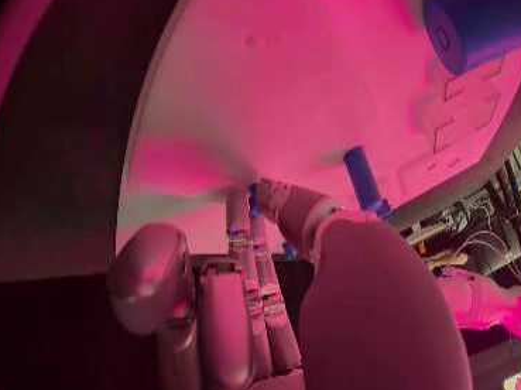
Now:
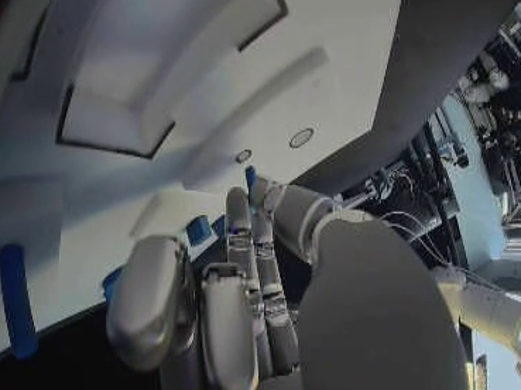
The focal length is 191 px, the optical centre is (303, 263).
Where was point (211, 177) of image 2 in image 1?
[411, 173]
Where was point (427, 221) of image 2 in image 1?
[503, 253]
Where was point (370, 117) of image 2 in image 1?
[480, 154]
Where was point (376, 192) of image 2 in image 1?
[453, 223]
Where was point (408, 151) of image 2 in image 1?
[491, 182]
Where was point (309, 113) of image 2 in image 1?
[461, 150]
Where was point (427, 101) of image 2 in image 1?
[511, 142]
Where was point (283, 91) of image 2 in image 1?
[461, 139]
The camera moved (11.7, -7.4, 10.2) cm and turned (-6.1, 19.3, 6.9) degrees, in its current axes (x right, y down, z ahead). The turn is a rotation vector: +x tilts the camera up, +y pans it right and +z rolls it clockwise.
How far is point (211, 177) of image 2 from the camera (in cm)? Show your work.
In image 1: (411, 173)
Lens distortion: too large to triangulate
Depth by eye ≈ 12.6 cm
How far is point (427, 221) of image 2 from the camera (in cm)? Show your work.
In image 1: (503, 253)
Lens distortion: too large to triangulate
Depth by eye ≈ 135.6 cm
